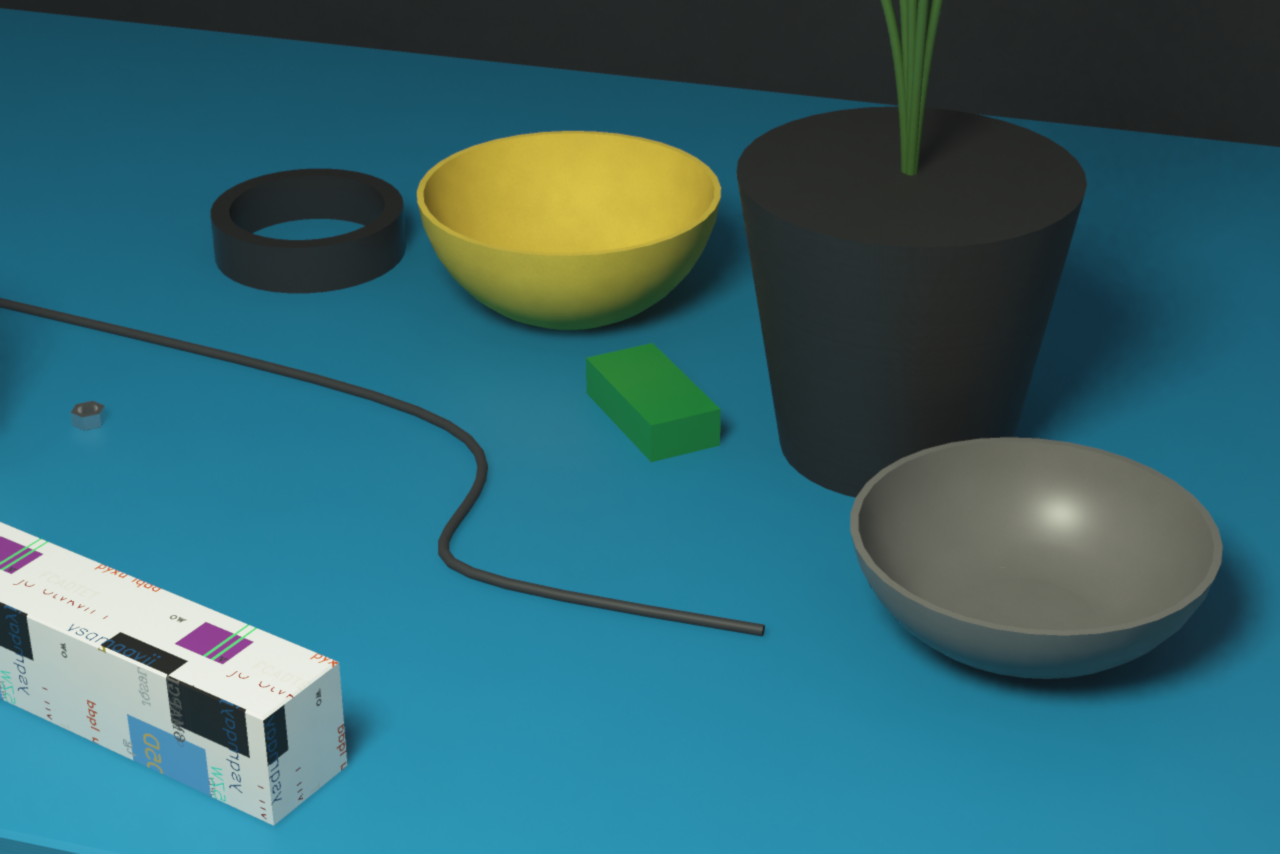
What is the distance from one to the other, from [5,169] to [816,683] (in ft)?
2.01

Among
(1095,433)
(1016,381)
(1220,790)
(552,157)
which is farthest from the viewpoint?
(552,157)

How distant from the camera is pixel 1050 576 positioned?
0.90m

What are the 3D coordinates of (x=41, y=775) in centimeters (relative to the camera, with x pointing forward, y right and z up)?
(79.8, -20.5, -11.9)

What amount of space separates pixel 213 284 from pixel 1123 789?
534 mm

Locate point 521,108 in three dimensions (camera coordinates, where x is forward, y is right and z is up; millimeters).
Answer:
(1319, -67, 180)

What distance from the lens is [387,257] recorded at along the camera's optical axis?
3.719 ft

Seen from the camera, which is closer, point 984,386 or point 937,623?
point 937,623

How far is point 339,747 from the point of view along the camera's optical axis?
0.79m

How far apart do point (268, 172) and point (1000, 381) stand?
479 millimetres

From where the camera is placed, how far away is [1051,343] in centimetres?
107.1

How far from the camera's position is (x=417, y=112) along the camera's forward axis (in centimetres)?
131.4

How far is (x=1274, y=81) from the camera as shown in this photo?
1252 mm

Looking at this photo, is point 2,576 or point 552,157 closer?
point 2,576

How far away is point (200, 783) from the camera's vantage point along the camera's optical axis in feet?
2.58

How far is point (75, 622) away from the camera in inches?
31.46

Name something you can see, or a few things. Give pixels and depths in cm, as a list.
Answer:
- bowl (1034,554): 90.5 cm

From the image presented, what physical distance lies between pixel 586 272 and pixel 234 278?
0.20 m
